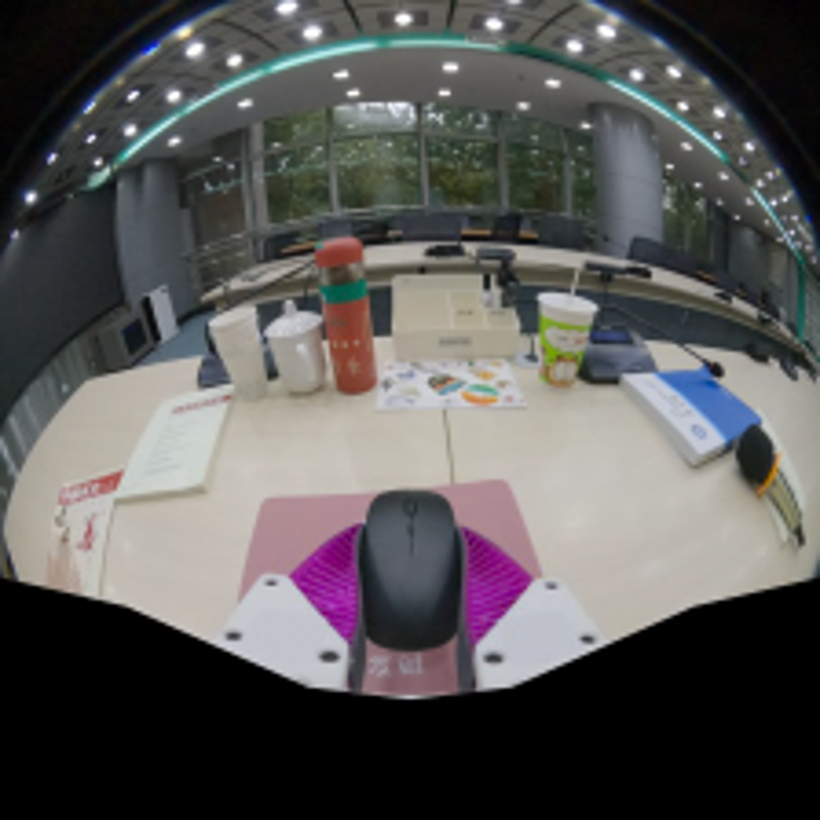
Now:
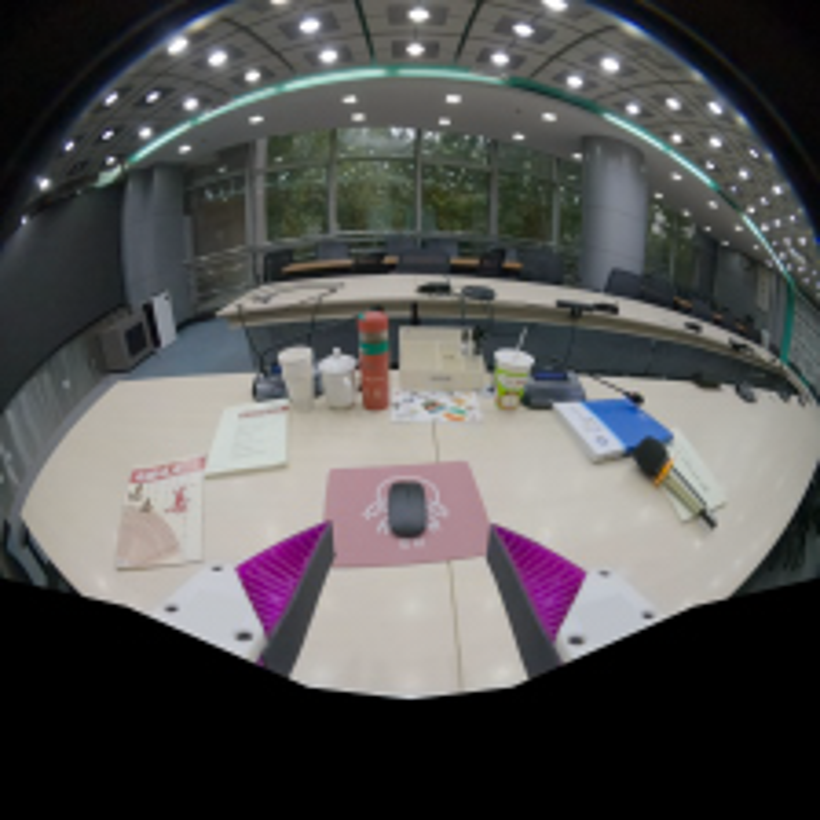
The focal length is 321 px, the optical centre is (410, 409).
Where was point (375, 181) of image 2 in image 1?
[379, 163]
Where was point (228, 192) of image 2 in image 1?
[228, 183]
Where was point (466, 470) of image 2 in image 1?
[507, 497]
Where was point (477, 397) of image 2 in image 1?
[512, 368]
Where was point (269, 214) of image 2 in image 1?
[268, 198]
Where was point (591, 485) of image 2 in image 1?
[695, 505]
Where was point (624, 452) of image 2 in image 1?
[724, 447]
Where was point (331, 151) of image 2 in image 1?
[328, 131]
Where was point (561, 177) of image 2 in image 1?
[571, 148]
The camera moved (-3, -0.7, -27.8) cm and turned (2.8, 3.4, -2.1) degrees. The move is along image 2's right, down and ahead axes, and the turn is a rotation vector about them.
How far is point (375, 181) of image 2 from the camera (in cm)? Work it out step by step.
Same point in image 1: (379, 163)
Lens distortion: too large to triangulate
Estimated depth ≈ 411.5 cm
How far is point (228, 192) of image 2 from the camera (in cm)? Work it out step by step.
Same point in image 1: (228, 183)
Lens distortion: too large to triangulate
Estimated depth ≈ 361.7 cm
